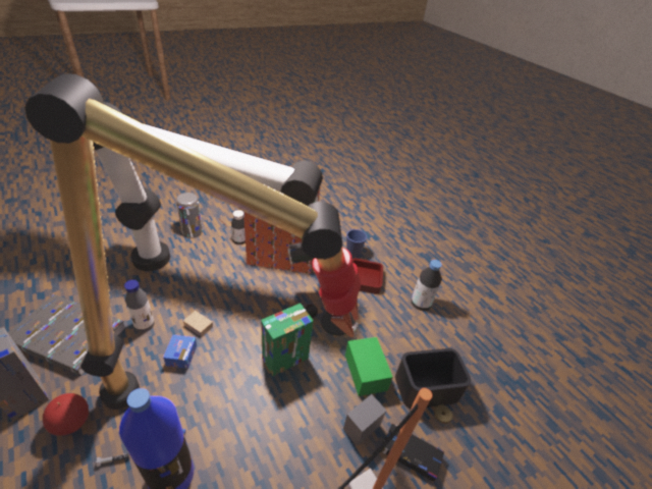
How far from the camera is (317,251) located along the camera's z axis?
1.907ft

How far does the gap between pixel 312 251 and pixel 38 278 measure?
98.9 centimetres

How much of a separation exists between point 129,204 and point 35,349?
0.412m

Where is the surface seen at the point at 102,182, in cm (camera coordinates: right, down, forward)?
(-85.7, -23.6, 152.3)

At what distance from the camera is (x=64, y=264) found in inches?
47.00

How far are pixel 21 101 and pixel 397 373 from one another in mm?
2208

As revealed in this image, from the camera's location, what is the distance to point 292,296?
1.183m

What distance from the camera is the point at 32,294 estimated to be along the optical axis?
1098 mm

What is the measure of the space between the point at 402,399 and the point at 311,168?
23.52 inches

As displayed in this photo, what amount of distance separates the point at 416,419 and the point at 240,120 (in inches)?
71.59

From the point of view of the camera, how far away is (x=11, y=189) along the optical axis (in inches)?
56.58

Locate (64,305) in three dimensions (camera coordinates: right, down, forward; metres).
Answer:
(-0.691, 0.160, 1.050)

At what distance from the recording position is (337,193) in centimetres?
162.5

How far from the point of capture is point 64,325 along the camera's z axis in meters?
1.004

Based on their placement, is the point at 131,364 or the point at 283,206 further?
the point at 131,364

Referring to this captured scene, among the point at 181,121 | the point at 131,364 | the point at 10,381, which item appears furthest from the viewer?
the point at 181,121

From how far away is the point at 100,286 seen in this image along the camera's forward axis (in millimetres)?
662

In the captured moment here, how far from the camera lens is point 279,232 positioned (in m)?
1.166

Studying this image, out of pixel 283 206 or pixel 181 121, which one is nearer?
pixel 283 206

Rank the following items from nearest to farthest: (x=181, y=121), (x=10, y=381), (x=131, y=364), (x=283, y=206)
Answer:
(x=283, y=206) → (x=10, y=381) → (x=131, y=364) → (x=181, y=121)

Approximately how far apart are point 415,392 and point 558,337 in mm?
545

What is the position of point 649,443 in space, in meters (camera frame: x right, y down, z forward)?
(0.770, 0.474, 0.945)

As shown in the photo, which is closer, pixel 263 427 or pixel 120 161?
pixel 263 427
